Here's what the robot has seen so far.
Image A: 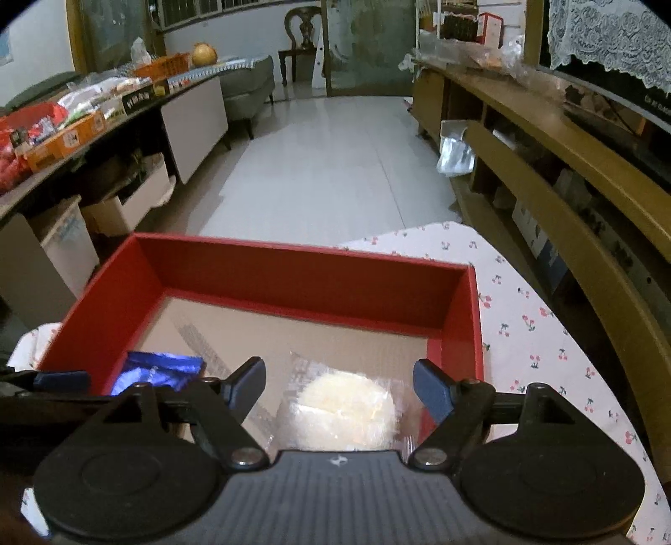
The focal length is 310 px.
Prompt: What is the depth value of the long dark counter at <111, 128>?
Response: 46.2 cm

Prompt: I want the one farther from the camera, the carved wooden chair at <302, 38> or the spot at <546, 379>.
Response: The carved wooden chair at <302, 38>

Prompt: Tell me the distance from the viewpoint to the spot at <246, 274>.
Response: 24.0 cm

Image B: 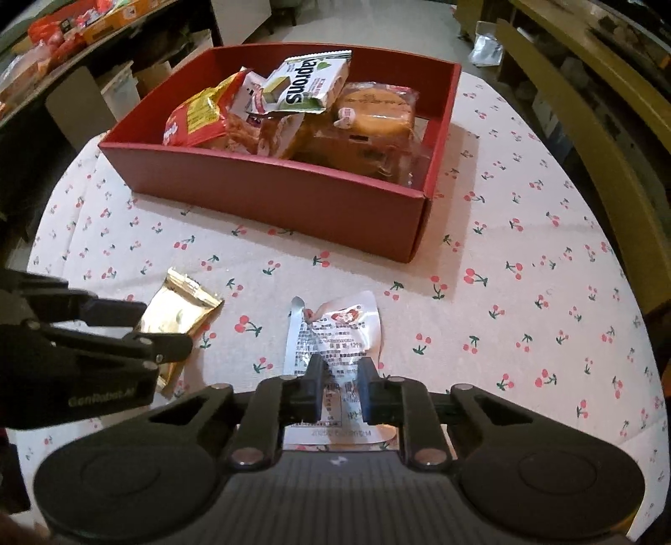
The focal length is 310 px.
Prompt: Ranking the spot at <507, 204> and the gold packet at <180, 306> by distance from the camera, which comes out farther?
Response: The spot at <507, 204>

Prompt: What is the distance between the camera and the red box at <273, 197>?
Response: 19.0 cm

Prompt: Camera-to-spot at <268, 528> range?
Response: 3.7 cm

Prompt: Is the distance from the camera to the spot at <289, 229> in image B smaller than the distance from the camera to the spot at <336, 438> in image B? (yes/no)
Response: No

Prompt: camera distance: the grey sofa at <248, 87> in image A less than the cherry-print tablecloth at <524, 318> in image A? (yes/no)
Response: No

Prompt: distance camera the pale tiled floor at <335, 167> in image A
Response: 106.9 cm

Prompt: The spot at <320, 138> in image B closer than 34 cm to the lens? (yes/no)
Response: Yes

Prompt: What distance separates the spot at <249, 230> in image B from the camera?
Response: 22.5 cm

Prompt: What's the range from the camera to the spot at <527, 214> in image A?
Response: 52.2 cm

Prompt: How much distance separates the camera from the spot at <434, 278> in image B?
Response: 20.1 cm

